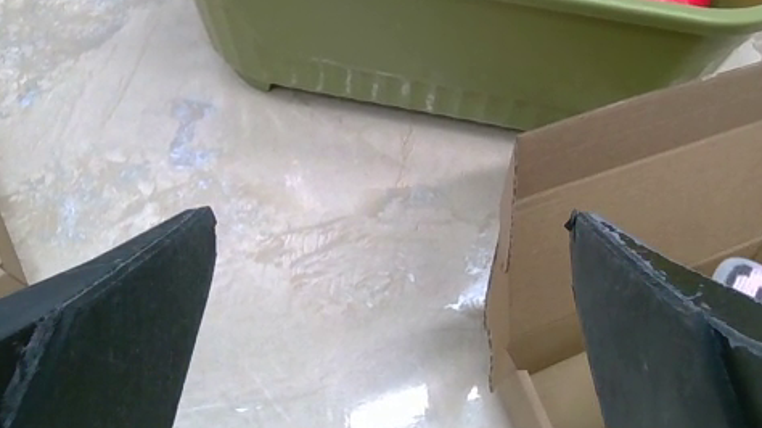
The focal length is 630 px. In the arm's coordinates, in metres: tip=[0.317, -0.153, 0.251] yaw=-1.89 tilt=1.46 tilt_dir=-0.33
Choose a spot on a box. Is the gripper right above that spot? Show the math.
Box: pixel (712, 166)
Going straight down, the gripper lands at: (376, 418)
Gap right in the image ≈ 0.163 m
Gap up in the image ≈ 0.097 m
Image right, in the arm's axes = (cos(yaw), sin(yaw)) = (cos(-1.89), sin(-1.89)) = (-0.314, -0.949)
Image up, in the arm's axes = (-sin(yaw), cos(yaw)) = (0.949, -0.314)
Move = gap right * image right + gap up * image up = 0.163 * (-0.314, -0.949) + 0.097 * (0.949, -0.314) = (0.041, -0.185) m
New position = tip + move = (0.317, -0.153) + (0.041, -0.185) = (0.358, -0.338) m
Distance to move = sqrt(0.041^2 + (-0.185)^2) = 0.189 m
Lined up (within 0.02 m)? 0.189 >= 0.02, so no
